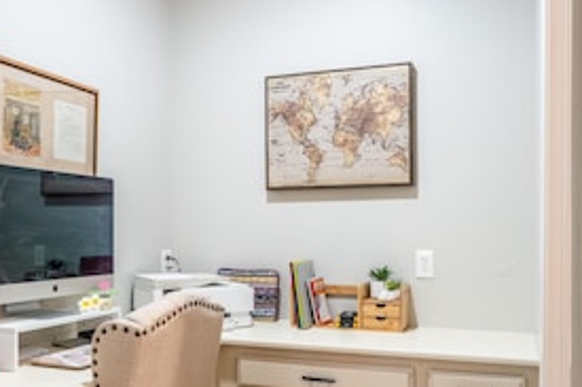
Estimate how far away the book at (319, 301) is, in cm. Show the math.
Opposite edges: (317, 276), (324, 325)
Real size ~ 22.7 cm
Apparent size = sqrt((324 - 317)**2 + (325 - 276)**2) = 49 px
Focal length ~ 590 px
Distance = focal length * real size / apparent size = 590 * 22.7 / 49 = 273.3 cm
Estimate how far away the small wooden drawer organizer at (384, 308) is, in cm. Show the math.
Opposite edges: (357, 309), (413, 309)
Real size ~ 23.9 cm
Apparent size = 413 - 357 = 56 px
Distance = focal length * real size / apparent size = 590 * 23.9 / 56 = 251.8 cm
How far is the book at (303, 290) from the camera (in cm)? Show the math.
Opposite edges: (301, 260), (305, 329)
Real size ~ 30.5 cm
Apparent size = sqrt((305 - 301)**2 + (329 - 260)**2) = 69 px
Distance = focal length * real size / apparent size = 590 * 30.5 / 69 = 260.8 cm
